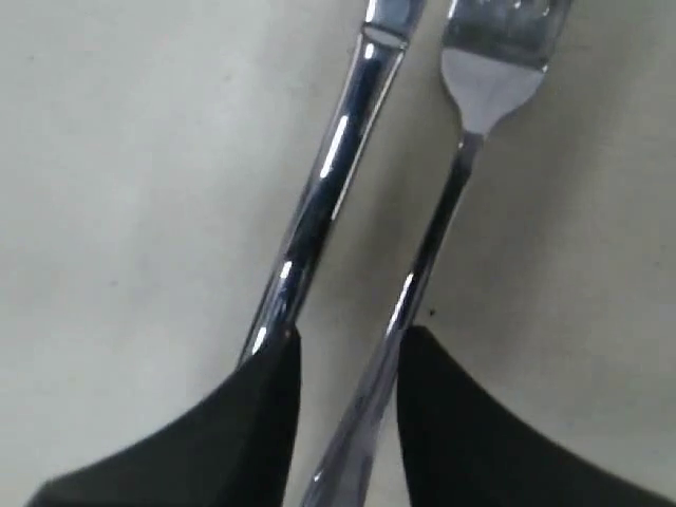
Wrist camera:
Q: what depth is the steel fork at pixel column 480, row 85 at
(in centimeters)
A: 12.6
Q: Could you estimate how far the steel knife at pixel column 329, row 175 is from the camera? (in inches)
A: 5.2
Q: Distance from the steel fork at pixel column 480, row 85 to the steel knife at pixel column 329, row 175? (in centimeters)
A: 4.3
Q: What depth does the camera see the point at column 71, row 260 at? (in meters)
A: 0.141
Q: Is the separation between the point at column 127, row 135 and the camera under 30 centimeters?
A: Yes.
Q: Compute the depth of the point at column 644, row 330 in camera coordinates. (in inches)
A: 5.7
